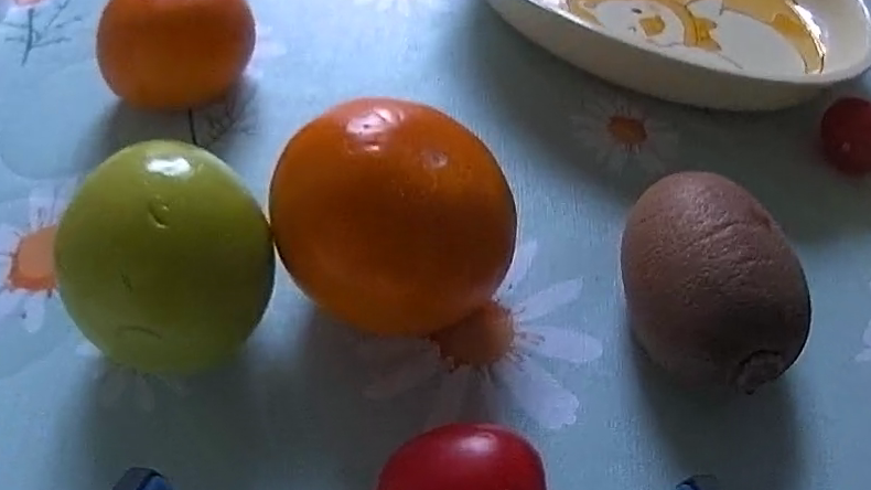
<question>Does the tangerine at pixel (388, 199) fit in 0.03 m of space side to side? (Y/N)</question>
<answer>N.</answer>
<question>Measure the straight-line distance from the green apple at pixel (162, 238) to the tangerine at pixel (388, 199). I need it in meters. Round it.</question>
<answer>0.05 m.</answer>
